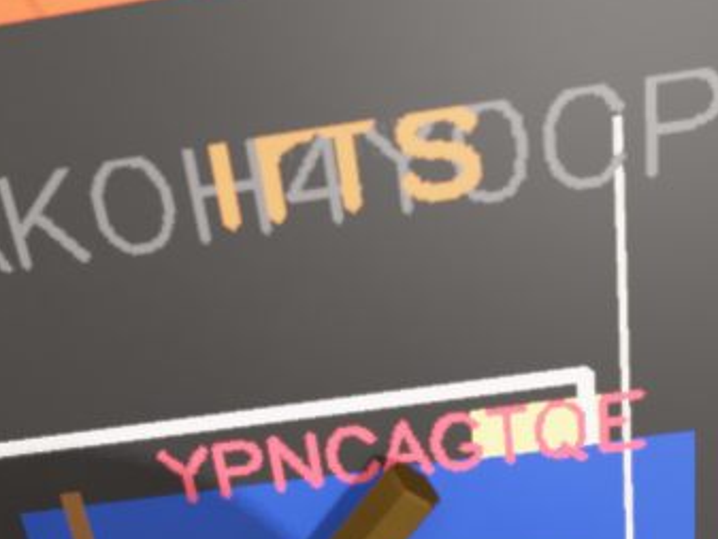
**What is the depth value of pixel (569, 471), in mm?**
139 mm from the camera.

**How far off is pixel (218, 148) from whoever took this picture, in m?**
It's roughly 0.119 m from the lens.

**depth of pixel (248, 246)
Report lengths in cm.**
Somewhere near 12.4 cm.

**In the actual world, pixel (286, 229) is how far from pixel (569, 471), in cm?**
About 5.4 cm apart.

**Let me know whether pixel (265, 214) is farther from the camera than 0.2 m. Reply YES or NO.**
NO

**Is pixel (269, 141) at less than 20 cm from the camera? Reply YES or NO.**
YES

